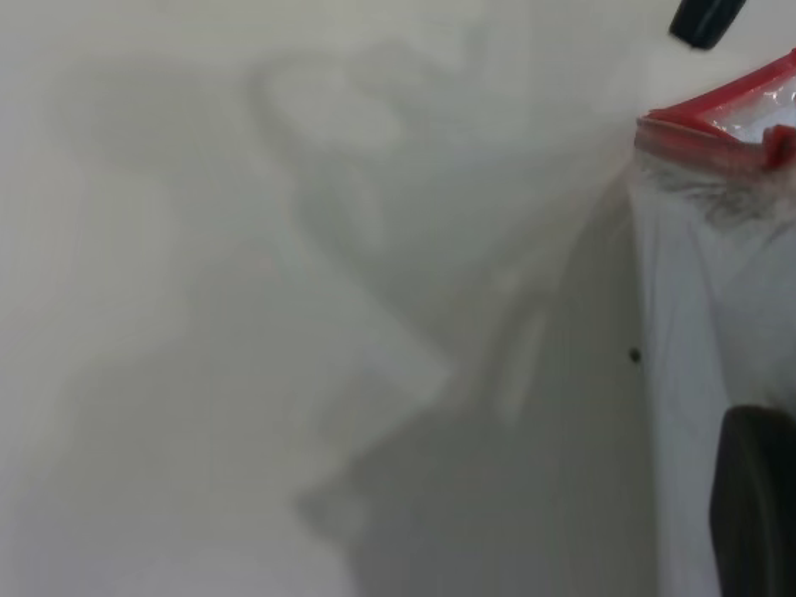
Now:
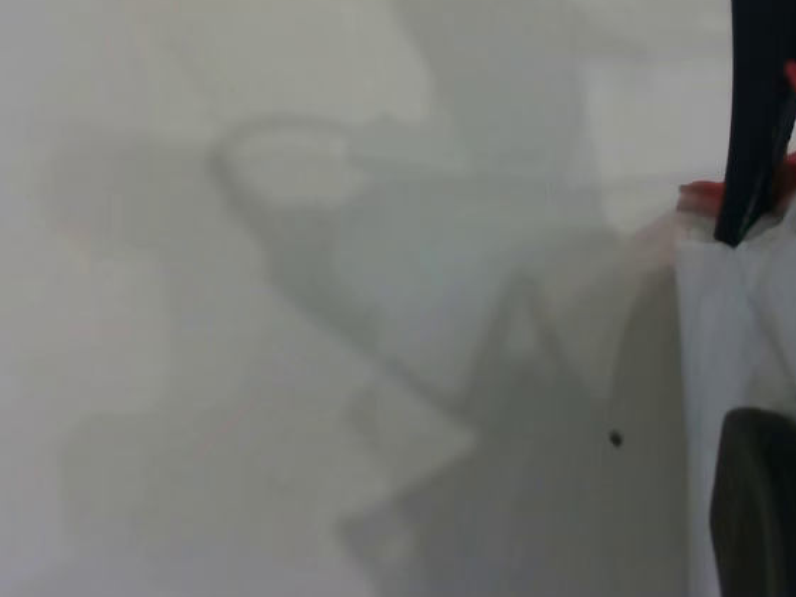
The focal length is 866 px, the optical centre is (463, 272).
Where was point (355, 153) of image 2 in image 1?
[389, 56]
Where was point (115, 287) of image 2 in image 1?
[146, 161]
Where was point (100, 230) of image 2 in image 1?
[133, 104]
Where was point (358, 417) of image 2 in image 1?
[375, 312]
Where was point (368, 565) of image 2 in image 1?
[376, 450]
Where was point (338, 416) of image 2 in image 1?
[356, 308]
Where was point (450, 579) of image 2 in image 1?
[453, 471]
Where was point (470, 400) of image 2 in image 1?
[484, 307]
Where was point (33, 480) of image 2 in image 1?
[57, 338]
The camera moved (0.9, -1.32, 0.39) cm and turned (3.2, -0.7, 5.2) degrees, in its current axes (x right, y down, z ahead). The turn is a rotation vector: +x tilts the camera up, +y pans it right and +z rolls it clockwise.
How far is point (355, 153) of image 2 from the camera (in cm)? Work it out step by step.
Same point in image 1: (389, 56)
Lens distortion: small
With the camera's turn undone = (389, 56) rotated by (-3.2, 0.7, -5.2) degrees = (384, 114)
Parallax in y = 114 - 153 = -39 px
Pixels from centre = 114 - 272 = -158 px
Depth = (focal length * move down - pixels from centre * move ahead) / parallax = (866 * (-1.32) - (-158) * 0.39) / (-39) = (-1143.12 - (-61.62)) / (-39) = -1081.5 / (-39) = 27.7 cm
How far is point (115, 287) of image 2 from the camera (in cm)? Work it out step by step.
Same point in image 1: (146, 161)
Lens distortion: small
With the camera's turn undone = (146, 161) rotated by (-3.2, 0.7, -5.2) degrees = (153, 239)
Parallax in y = 239 - 287 = -48 px
Pixels from centre = 239 - 272 = -33 px
Depth = (focal length * move down - pixels from centre * move ahead) / parallax = (866 * (-1.32) - (-33) * 0.39) / (-48) = (-1143.12 - (-12.87)) / (-48) = -1130.25 / (-48) = 23.5 cm
